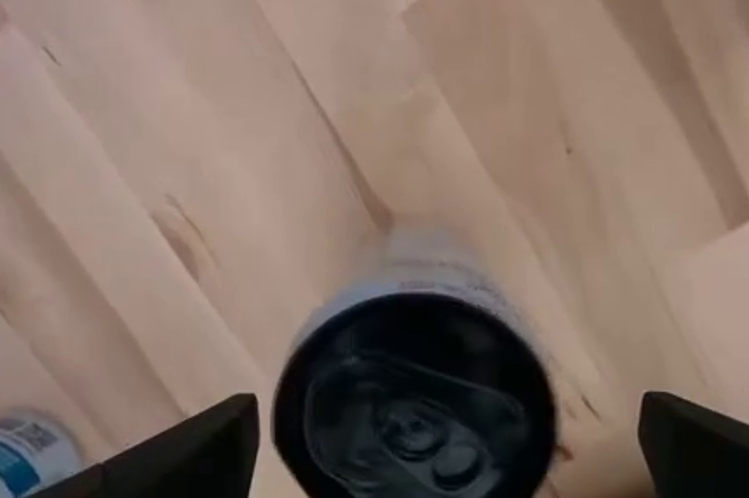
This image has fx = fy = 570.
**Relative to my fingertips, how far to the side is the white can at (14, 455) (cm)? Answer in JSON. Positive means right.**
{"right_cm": -18}

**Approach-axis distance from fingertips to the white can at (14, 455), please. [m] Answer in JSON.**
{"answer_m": 0.11}

